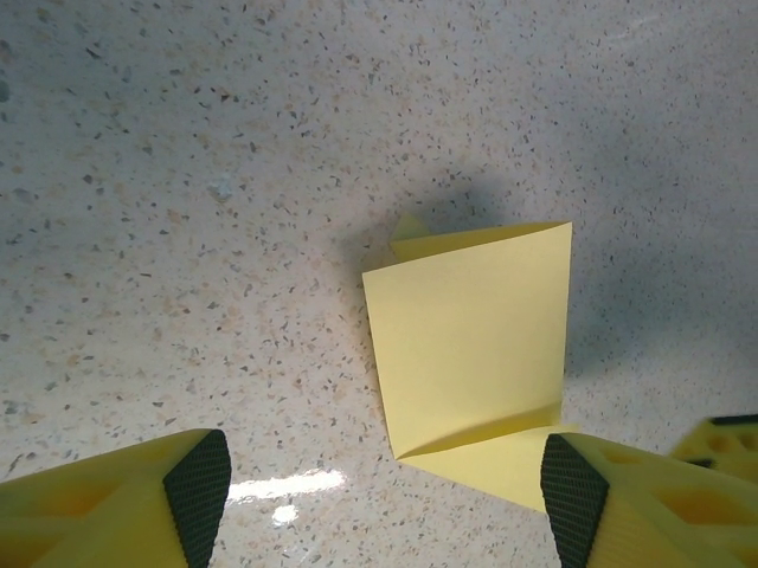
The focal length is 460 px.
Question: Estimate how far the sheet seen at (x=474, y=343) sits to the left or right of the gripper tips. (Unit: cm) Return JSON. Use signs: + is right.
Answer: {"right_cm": 3.8}

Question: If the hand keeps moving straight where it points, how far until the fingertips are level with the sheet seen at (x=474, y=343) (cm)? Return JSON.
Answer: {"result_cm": 10.1}

